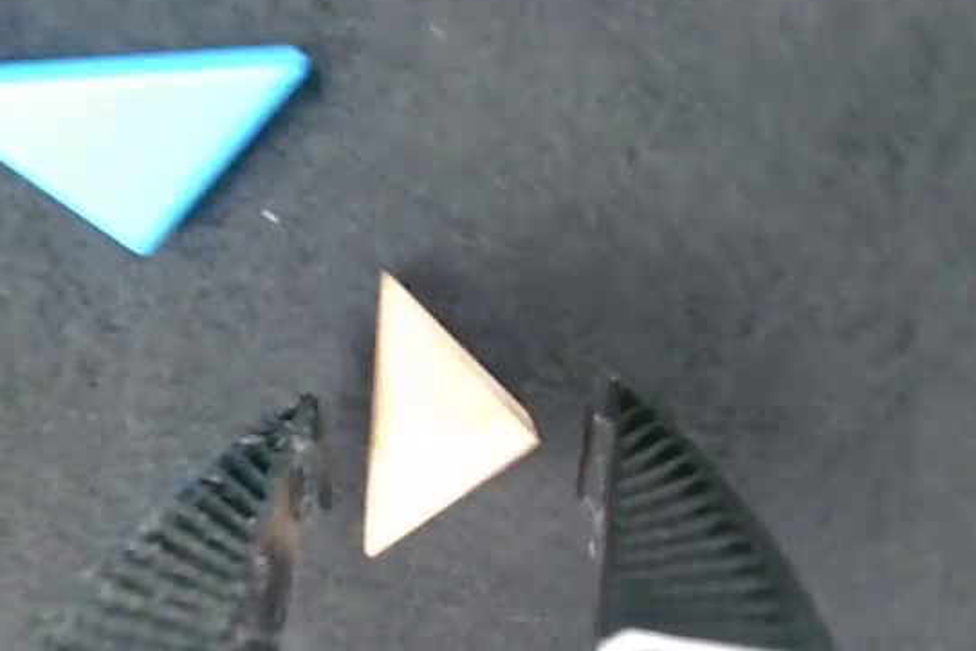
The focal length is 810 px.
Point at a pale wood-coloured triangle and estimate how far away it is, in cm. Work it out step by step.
Location: (441, 421)
Edges: (372, 414), (534, 425)
Size in the image = sqrt((534 - 372)**2 + (425 - 414)**2) = 162 px
Actual size ~ 2.5 cm
Depth = focal length * actual size / size in the image = 810 * 2.5 / 162 = 12.5 cm
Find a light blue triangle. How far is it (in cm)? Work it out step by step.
Location: (116, 130)
Edges: (103, 57), (115, 240)
Size in the image = sqrt((115 - 103)**2 + (240 - 57)**2) = 183 px
Actual size ~ 2.4 cm
Depth = focal length * actual size / size in the image = 810 * 2.4 / 183 = 10.6 cm
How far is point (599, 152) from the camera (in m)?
0.117
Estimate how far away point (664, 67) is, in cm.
11.4
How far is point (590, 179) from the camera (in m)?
0.119
